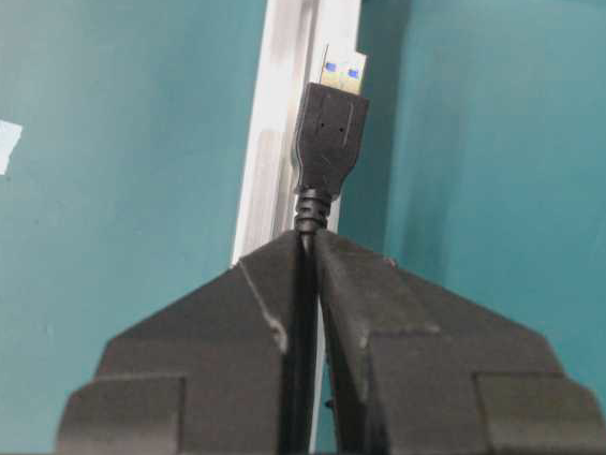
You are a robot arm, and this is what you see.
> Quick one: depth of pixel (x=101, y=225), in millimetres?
About 223 millimetres from the camera.
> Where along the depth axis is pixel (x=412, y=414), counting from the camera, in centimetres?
It's 7.0 centimetres away.
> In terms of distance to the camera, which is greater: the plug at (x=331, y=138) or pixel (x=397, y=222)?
It's pixel (x=397, y=222).
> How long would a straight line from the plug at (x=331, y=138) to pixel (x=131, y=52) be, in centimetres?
Roughly 10.9 centimetres.
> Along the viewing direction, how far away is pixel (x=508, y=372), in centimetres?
It's 7.5 centimetres away.
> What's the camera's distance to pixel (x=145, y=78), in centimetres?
23.7 centimetres from the camera.
